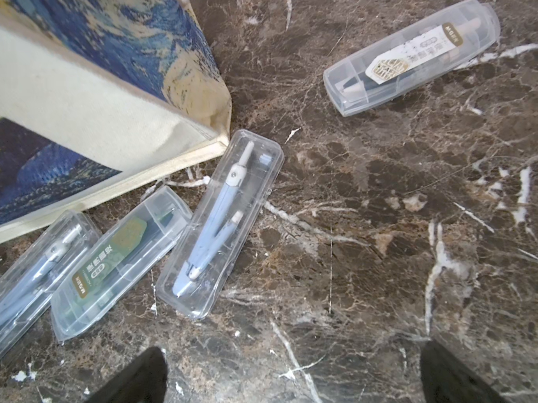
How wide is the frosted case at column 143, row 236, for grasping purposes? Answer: 43 millimetres
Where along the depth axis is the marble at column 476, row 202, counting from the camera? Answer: 185 millimetres
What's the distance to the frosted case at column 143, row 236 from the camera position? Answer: 209 millimetres
